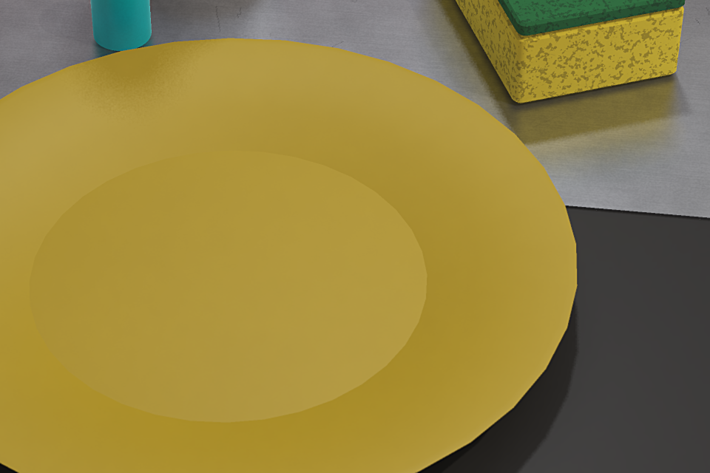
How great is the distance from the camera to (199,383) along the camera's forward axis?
29.78 inches

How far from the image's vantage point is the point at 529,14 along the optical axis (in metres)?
0.85

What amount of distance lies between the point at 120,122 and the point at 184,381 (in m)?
0.13

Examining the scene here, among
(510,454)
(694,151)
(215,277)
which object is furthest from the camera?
(694,151)

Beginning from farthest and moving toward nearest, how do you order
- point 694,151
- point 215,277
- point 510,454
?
point 694,151 → point 215,277 → point 510,454

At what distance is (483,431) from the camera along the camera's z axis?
2.376ft

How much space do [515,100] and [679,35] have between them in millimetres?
65

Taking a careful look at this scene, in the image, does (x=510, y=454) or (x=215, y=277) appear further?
(x=215, y=277)

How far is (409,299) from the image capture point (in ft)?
2.58

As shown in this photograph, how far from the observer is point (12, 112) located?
33.07 inches

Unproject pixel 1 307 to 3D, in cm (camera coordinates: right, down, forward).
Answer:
(-11.7, 2.3, 77.7)

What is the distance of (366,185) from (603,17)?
0.356 feet

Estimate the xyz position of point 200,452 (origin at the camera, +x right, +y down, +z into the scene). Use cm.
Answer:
(-4.8, 6.7, 72.5)

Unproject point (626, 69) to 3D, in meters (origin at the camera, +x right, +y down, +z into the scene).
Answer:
(0.101, -0.062, 0.873)

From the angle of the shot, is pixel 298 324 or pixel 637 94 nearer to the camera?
pixel 298 324

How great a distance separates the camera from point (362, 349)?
768mm

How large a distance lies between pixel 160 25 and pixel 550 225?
0.20 meters

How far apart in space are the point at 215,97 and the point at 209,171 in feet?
0.11

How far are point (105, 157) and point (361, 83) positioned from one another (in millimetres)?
97

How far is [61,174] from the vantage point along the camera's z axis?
0.83 meters

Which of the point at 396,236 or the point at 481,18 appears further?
the point at 481,18

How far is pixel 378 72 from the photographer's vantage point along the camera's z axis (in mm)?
858

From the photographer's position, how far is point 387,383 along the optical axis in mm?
753
